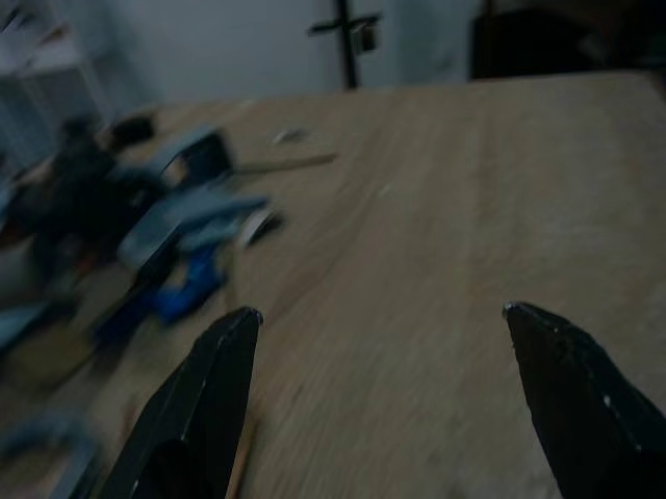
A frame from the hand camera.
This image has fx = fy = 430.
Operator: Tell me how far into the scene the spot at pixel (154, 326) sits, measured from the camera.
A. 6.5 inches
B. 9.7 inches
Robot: B.
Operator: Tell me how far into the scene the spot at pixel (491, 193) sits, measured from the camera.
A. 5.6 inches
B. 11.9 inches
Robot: B.
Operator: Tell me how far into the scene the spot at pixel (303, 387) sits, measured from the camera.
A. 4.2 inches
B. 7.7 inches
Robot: B.
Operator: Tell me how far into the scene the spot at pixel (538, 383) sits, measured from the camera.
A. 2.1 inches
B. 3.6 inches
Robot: B.
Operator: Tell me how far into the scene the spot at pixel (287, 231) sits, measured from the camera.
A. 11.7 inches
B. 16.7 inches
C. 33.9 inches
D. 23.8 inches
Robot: A.
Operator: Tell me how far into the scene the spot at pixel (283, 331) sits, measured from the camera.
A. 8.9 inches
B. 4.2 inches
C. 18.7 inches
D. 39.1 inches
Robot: A.
